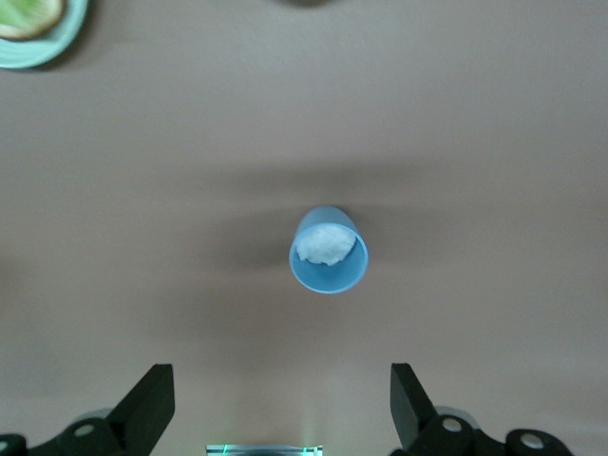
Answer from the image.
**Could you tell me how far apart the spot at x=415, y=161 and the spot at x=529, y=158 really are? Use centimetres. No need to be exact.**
14

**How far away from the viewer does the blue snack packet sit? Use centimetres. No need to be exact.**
No blue snack packet visible

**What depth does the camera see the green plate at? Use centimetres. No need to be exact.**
39

